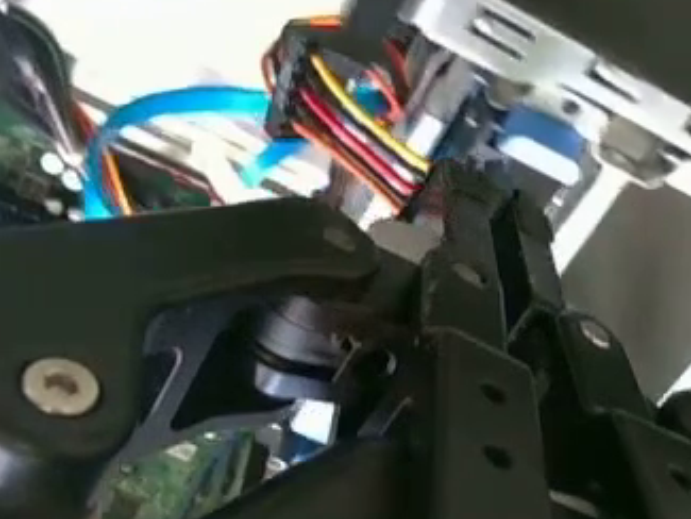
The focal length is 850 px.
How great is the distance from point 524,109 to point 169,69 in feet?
0.675

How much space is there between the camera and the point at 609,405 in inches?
4.41

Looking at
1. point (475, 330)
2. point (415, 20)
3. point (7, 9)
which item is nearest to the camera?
point (475, 330)

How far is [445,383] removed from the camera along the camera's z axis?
91 millimetres

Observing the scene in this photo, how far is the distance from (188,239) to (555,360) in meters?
0.056

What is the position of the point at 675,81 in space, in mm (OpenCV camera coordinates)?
(58, -31, 145)

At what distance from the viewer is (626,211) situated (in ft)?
1.004

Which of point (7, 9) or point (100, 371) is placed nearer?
point (100, 371)

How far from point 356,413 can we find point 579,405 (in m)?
0.030

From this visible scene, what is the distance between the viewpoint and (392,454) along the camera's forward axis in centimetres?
8.9

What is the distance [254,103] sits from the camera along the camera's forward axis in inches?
8.42

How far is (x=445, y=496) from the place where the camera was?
76 millimetres

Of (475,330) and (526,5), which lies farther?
(526,5)

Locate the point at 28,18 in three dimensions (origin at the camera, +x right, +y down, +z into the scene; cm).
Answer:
(-9.8, -7.5, 27.0)

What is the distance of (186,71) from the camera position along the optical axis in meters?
0.337

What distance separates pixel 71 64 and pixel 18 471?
0.977 feet

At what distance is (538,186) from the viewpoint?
0.179 metres

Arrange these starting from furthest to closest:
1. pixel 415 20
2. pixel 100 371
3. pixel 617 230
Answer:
pixel 617 230
pixel 415 20
pixel 100 371

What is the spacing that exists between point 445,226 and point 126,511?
14.02 inches

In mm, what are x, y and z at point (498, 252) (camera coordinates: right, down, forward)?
(28, -1, 150)

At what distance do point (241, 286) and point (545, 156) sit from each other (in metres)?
0.086

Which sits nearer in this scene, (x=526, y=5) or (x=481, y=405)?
(x=481, y=405)

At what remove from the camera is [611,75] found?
150 mm
